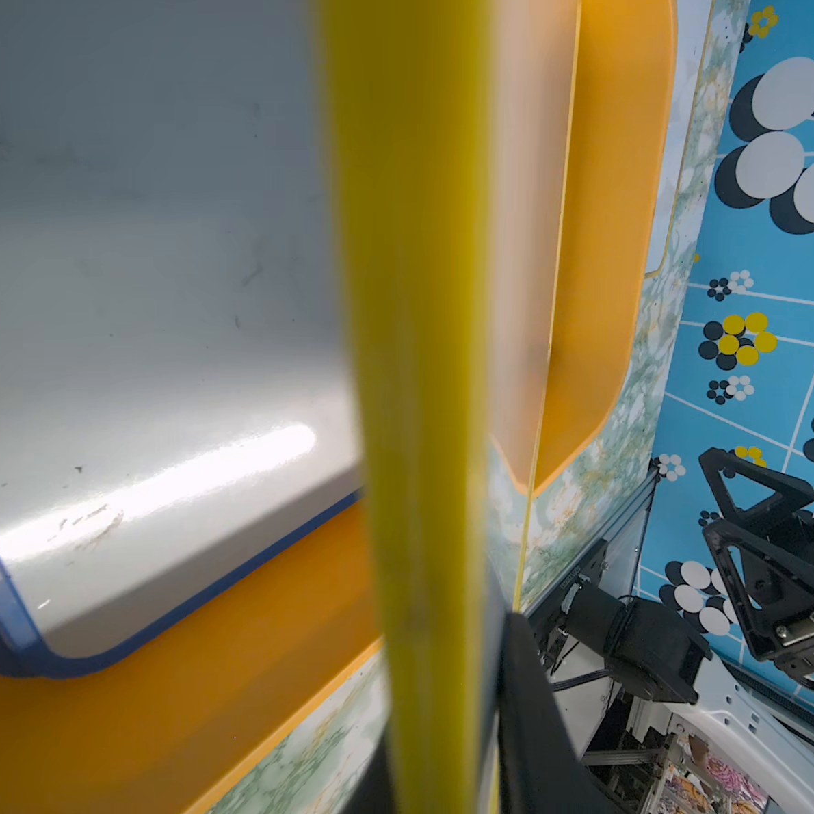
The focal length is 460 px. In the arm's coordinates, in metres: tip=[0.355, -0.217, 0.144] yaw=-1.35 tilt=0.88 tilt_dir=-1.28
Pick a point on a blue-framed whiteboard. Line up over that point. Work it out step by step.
Blue-framed whiteboard: at (67, 278)
Spot straight below the gripper: (216, 447)
Offset right in the picture ≈ -0.026 m
Offset up in the picture ≈ 0.060 m
Picture right, in the arm's axes = (cos(yaw), sin(yaw)) = (cos(-1.35), sin(-1.35)) = (0.219, -0.976)
Picture up, in the arm's axes = (-sin(yaw), cos(yaw)) = (0.976, 0.219)
Move = offset right × picture right + offset up × picture up = -0.026 × (0.219, -0.976) + 0.060 × (0.976, 0.219) = (0.053, 0.039) m
Target = tip + move = (0.355, -0.217) + (0.053, 0.039) = (0.408, -0.178) m
Distance to move = √(0.053² + 0.039²) = 0.066 m
Lined up before moving (within 0.02 m)? 0.066 ≥ 0.02, so no
